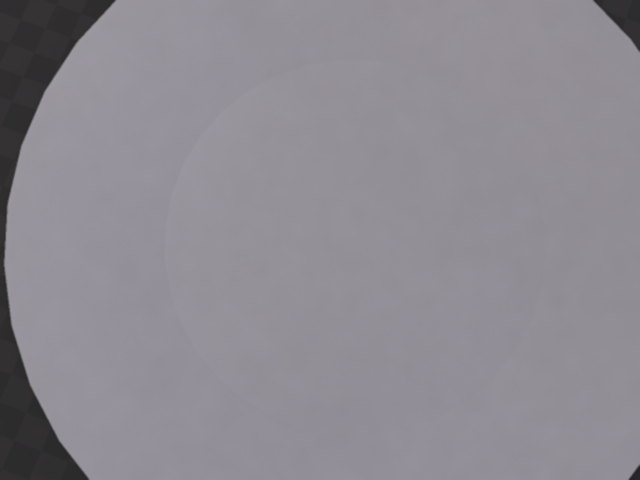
1. Where along the depth axis is the point at (82, 428), counting from the camera in inches? Roughly is fine.
10 inches
2. How far back from the lens is the plate near (336, 242) in inches? Roughly is fine.
11 inches
3. From the camera's point of view, is the point at (639, 121) more than 5 inches away?
Yes
4. Depth to the point at (182, 213), please. Give it in inches. Roughly is fine.
11 inches
5. Need depth of the point at (226, 429) from the camera. Give it in inches. Roughly is fine.
10 inches
6. How far from the camera would you say the point at (13, 31) is in inches? Roughly is fine.
12 inches
7. depth from camera for the point at (180, 23)
Give it in inches. Roughly is fine.
11 inches
